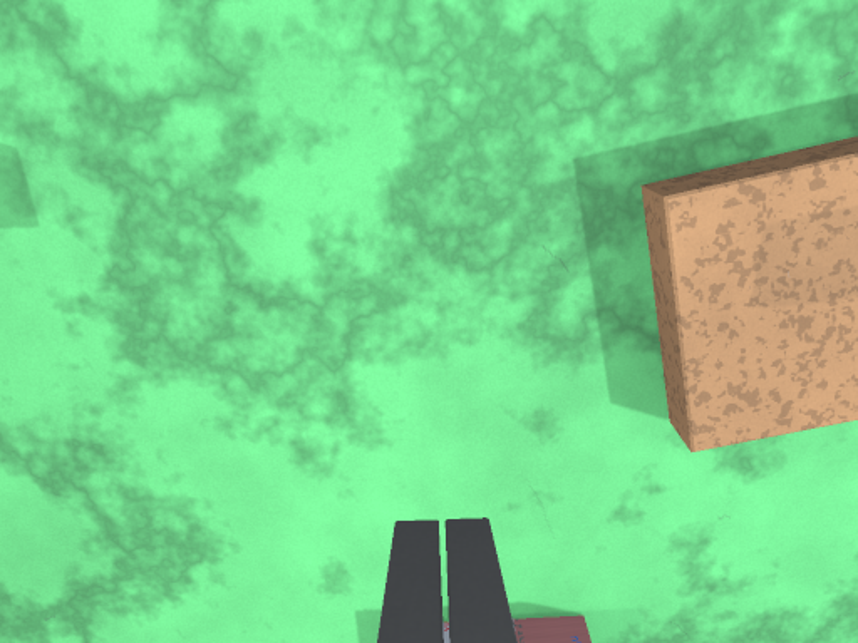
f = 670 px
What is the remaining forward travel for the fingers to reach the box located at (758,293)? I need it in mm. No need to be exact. 90 mm.
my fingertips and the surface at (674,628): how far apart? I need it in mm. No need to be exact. 186 mm.
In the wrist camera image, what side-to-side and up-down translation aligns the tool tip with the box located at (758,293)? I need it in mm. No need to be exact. Right: 87 mm and up: 11 mm.
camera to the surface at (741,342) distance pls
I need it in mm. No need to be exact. 185 mm.
